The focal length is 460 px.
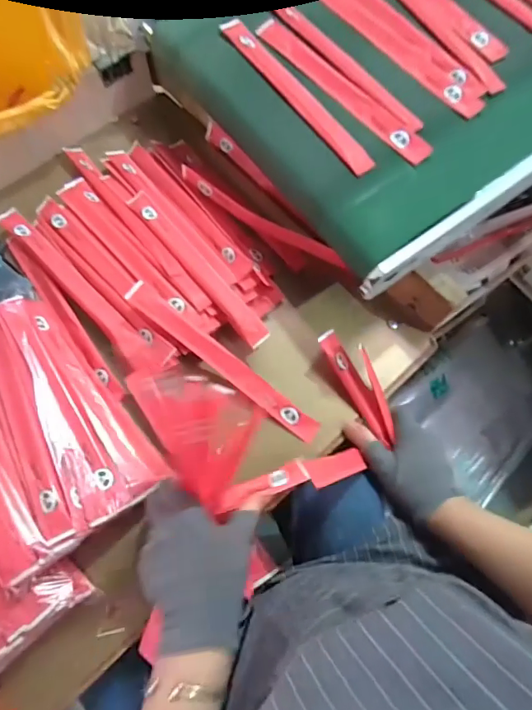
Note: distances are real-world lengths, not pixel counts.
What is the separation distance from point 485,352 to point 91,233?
34.53 inches

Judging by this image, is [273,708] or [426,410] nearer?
[273,708]

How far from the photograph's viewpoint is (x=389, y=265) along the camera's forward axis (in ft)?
1.385

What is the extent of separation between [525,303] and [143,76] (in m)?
0.872

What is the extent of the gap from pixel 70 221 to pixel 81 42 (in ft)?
0.725

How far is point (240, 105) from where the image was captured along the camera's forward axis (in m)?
0.494

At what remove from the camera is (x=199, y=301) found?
49.3cm

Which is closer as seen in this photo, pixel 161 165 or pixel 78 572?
pixel 78 572

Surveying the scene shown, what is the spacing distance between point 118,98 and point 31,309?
0.316 metres

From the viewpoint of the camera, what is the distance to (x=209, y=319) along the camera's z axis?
0.491 metres

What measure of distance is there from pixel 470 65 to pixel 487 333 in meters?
0.673

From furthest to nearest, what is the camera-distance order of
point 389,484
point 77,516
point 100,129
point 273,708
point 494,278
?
point 494,278, point 100,129, point 389,484, point 77,516, point 273,708

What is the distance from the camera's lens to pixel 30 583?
39.0cm

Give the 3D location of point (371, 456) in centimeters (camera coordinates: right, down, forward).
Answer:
(10.7, 10.4, 47.2)

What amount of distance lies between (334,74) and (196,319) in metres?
0.300

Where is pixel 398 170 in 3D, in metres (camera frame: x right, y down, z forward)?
(0.131, -0.183, 0.461)

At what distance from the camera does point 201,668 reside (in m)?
0.324

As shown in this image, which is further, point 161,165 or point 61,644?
point 161,165

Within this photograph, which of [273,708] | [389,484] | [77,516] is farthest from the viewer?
[389,484]

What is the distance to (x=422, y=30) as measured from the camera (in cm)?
51.9

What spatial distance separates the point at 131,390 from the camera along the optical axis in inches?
18.46

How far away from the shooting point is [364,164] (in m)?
0.456

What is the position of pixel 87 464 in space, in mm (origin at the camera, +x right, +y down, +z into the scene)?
(-160, 98, 416)
